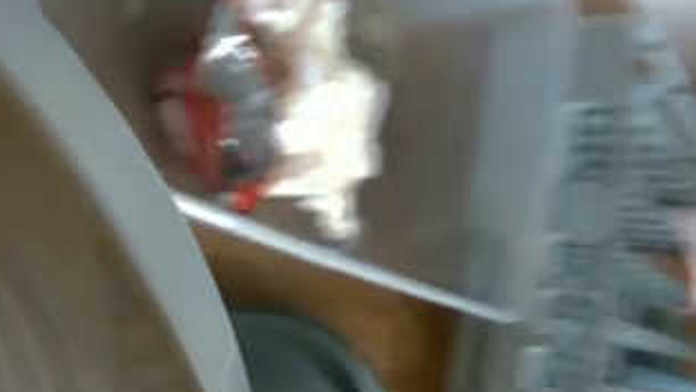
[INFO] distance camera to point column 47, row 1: 25.7 cm
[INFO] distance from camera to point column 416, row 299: 49.5 cm
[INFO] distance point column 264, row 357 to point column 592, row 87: 31.2 cm
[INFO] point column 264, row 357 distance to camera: 36.0 cm
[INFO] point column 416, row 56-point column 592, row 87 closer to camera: point column 416, row 56
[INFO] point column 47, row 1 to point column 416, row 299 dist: 31.7 cm
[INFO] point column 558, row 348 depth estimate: 50.6 cm
